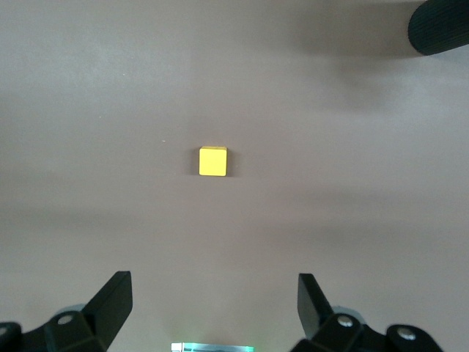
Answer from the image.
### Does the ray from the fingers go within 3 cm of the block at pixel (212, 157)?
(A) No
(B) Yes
A

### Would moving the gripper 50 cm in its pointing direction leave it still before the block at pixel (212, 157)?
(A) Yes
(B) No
B

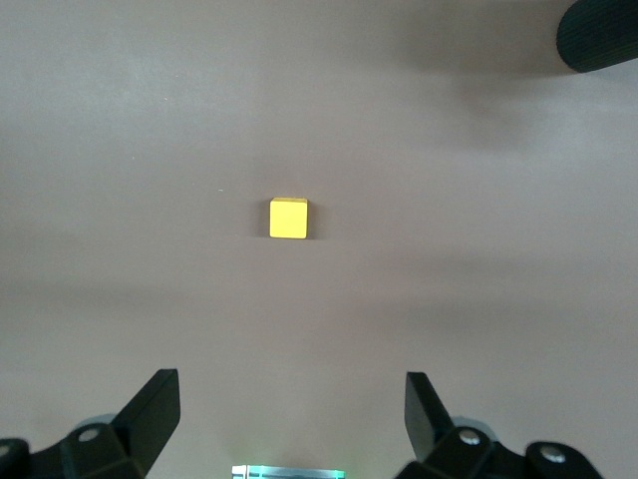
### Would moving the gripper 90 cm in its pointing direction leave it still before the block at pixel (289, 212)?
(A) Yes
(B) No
B

